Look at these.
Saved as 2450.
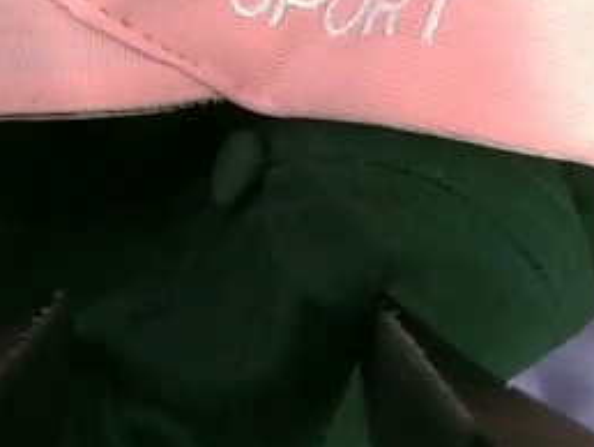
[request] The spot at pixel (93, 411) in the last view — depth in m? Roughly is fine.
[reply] 0.16 m
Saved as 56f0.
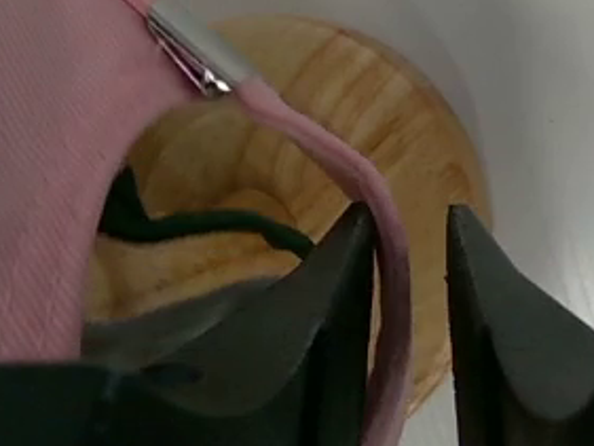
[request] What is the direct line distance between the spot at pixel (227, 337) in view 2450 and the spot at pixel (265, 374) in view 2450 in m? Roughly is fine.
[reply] 0.01 m
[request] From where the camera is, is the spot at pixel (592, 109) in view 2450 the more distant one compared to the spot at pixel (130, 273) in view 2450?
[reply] no
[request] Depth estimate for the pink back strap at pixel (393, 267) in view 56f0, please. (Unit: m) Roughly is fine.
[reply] 0.14 m
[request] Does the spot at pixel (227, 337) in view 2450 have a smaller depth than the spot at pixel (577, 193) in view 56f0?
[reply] yes
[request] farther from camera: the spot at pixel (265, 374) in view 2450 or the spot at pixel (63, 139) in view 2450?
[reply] the spot at pixel (63, 139) in view 2450
